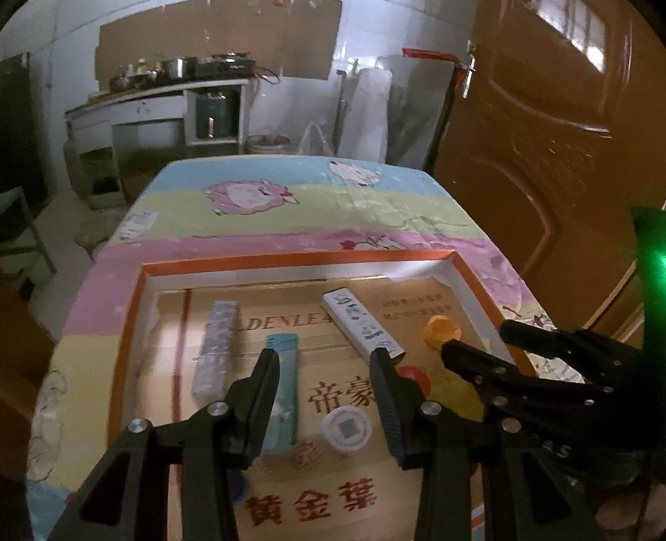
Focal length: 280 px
How far back from the lens is the spot at (390, 254) in mm? Just the number.

250

hey which is further back, the spot at (257, 66) or the spot at (273, 475)

spot at (257, 66)

Estimate how far from the lens the spot at (219, 154) is. (Unit: mm) Just the number.

1437

Depth reading at the spot at (359, 401) in mm? Just the number.

166

which is deeper the spot at (189, 79) or the spot at (370, 447)

spot at (189, 79)

How far would I have to move to get from the spot at (390, 254) to the spot at (370, 447) in a straight line in mm? Just the number.

165

How far off is the spot at (219, 154) from the spot at (257, 66) in mm? Just the number.

709

